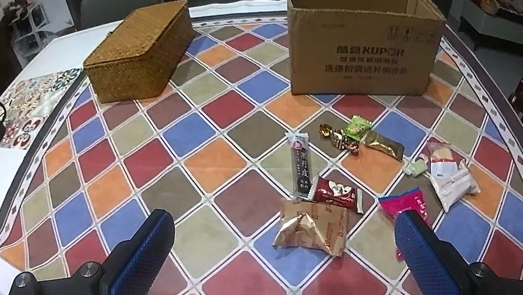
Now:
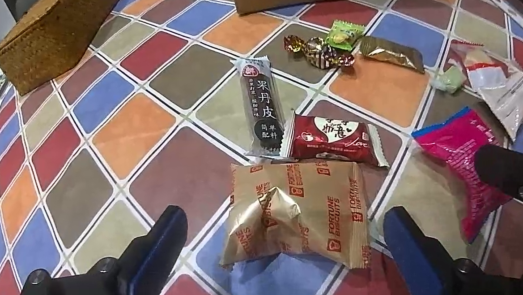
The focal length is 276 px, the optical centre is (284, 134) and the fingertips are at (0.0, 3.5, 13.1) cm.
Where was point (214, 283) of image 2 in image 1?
[262, 257]
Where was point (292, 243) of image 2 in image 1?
[307, 241]
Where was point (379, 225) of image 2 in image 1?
[351, 242]
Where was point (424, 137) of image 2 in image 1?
[385, 201]
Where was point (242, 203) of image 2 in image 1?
[288, 218]
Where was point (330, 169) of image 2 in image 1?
[332, 209]
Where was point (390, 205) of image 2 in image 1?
[359, 233]
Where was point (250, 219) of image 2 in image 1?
[291, 225]
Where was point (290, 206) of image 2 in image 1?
[310, 223]
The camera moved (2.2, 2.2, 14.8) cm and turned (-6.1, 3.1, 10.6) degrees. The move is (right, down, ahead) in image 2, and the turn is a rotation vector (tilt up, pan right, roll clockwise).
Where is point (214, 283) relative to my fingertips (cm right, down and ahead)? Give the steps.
Same point in image 1: (262, 257)
Lens distortion: large, but it mostly cancels out here
With the camera's turn undone = (262, 257) rotated by (6.1, -3.1, -10.6) degrees = (268, 227)
Disparity in y = 227 - 283 = -56 px
Pixels from centre = 227 - 134 = 93 px
Depth = (focal length * move down - pixels from centre * move ahead) / disparity = (276 * 2.2 - 93 * 14.8) / (-56) = (607.2 - 1376.4) / (-56) = -769.2 / (-56) = 13.7 cm
Right of the camera: about -4.0 cm
Down from the camera: about 8.4 cm
Offset = (right, down, depth) - fingertips = (-4.0, 8.4, 13.7) - (0.0, 3.5, 13.1) = (-4.0, 4.9, 0.6) cm
Between the fingers? no
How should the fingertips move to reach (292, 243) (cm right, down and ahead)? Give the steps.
Same point in image 1: (307, 241)
Lens distortion: too large to triangulate
Depth: about 12.8 cm
Right of the camera: about 0.4 cm
Down from the camera: about 5.3 cm
Offset = (right, down, depth) - fingertips = (0.4, 5.3, 12.8) - (0.0, 3.5, 13.1) = (0.4, 1.8, -0.3) cm
Between the fingers? maybe
